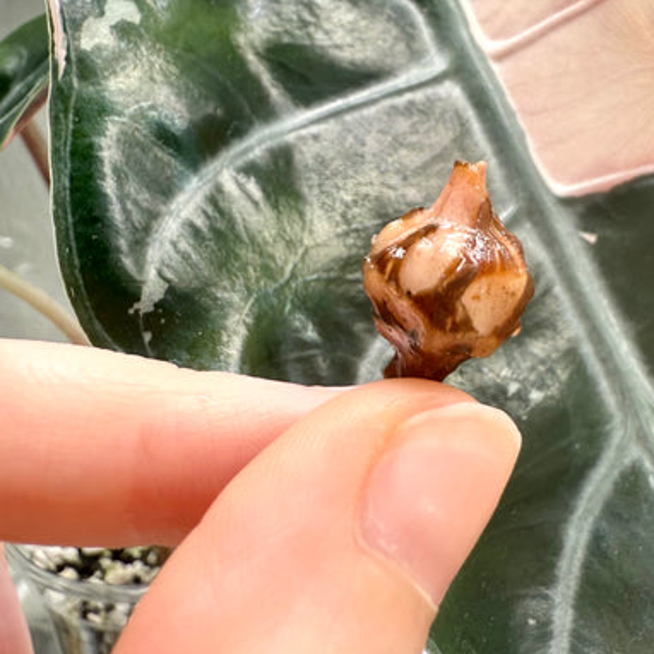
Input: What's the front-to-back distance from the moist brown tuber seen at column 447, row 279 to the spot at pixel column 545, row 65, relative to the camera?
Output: 49 mm
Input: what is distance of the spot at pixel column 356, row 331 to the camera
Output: 149 mm
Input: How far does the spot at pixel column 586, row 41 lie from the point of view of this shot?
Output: 162 mm
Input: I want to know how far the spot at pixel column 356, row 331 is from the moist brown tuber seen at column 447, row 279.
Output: 36 mm
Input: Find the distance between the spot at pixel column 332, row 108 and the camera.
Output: 158 mm
